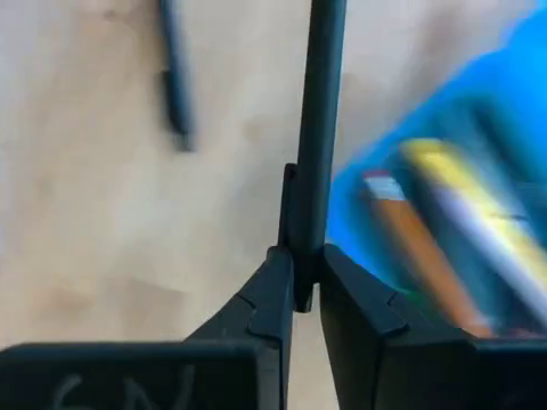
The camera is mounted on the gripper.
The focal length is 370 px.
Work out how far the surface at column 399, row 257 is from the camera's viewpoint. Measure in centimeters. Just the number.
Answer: 19.4
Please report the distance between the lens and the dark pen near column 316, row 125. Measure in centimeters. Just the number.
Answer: 10.5
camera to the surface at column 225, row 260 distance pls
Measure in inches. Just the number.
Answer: 7.2
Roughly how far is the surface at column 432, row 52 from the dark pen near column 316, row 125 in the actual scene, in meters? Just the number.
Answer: 0.152
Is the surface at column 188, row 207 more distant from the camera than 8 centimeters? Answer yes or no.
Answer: Yes.
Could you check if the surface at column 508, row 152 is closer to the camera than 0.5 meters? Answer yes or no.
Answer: Yes.
